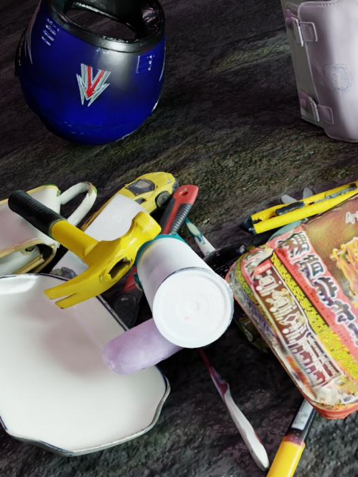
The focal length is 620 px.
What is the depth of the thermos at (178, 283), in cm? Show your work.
Edges: (138, 252), (222, 334)
Real span across the line of sight: about 11.4 cm
Span in the image = sqrt((222 - 138)^2 + (334 - 252)^2) = 117 px
Distance from the camera = focal length * real span / span in the image = 620 * 11.4 / 117 = 60.4 cm
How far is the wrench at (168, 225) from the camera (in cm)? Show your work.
Edges: (187, 184), (121, 320)
Real span across the line of sight: about 18.1 cm
Span in the image = sqrt((187 - 121)^2 + (320 - 184)^2) = 151 px
Distance from the camera = focal length * real span / span in the image = 620 * 18.1 / 151 = 74.3 cm
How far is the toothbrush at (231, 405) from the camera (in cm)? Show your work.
Edges: (202, 349), (266, 469)
Real span across the line of sight: about 12.5 cm
Span in the image = sqrt((266 - 202)^2 + (469 - 349)^2) = 136 px
Distance from the camera = focal length * real span / span in the image = 620 * 12.5 / 136 = 57.0 cm
